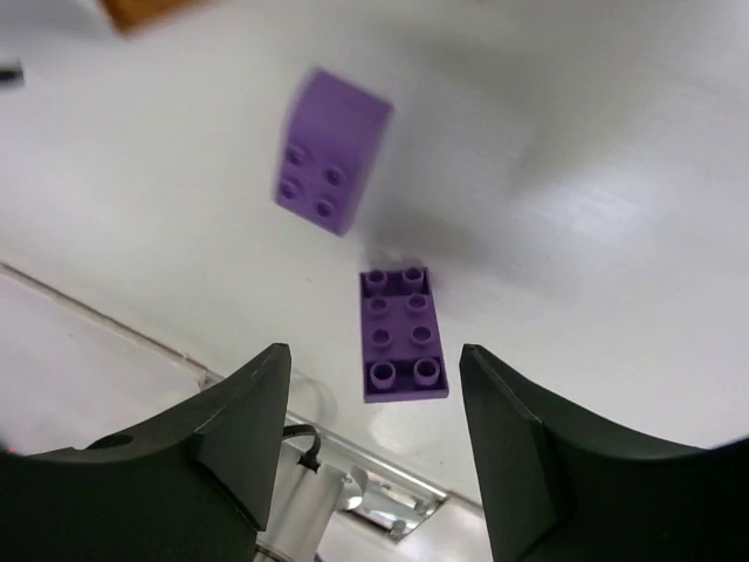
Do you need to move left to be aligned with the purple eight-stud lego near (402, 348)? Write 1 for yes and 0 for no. 0
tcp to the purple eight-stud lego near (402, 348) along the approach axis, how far Around 17 mm.
